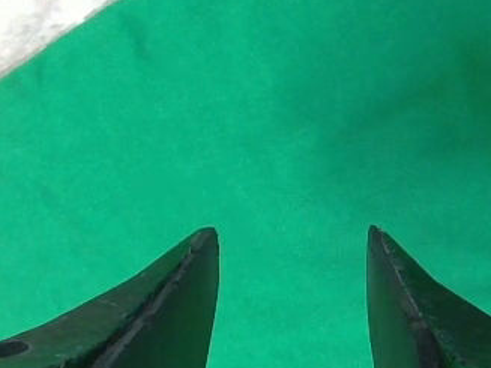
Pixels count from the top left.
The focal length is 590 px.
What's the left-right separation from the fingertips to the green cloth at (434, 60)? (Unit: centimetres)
3.9 centimetres to the right
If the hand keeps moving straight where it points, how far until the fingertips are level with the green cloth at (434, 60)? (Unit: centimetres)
4.7 centimetres
